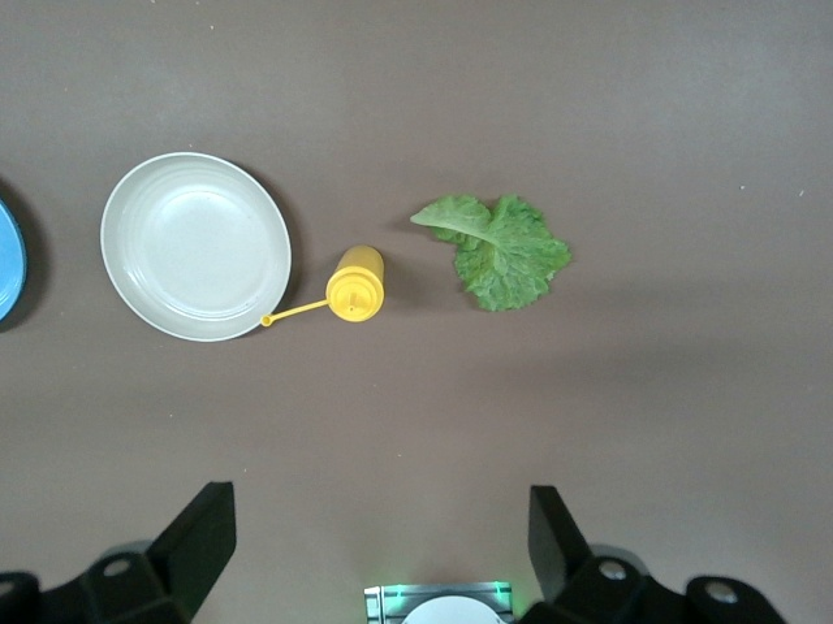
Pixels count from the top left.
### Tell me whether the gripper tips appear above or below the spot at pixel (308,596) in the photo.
The gripper tips appear above the spot at pixel (308,596) in the photo.

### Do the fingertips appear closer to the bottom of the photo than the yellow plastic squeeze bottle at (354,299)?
Yes.

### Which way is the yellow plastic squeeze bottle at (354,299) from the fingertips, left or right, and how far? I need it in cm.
Probably 4.0 centimetres left.

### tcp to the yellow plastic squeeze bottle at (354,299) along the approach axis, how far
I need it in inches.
Estimated 10.0 inches.

